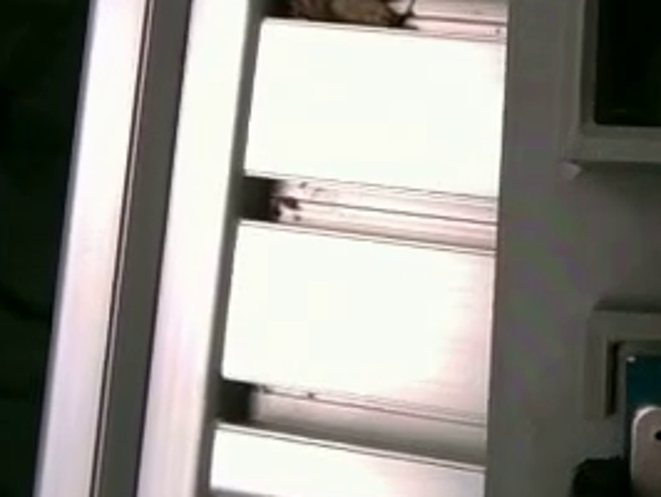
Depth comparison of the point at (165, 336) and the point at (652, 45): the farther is the point at (165, 336).
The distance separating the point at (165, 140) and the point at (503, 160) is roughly 3 inches.
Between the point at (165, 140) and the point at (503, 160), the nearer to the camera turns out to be the point at (503, 160).
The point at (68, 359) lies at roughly 8 inches from the camera.
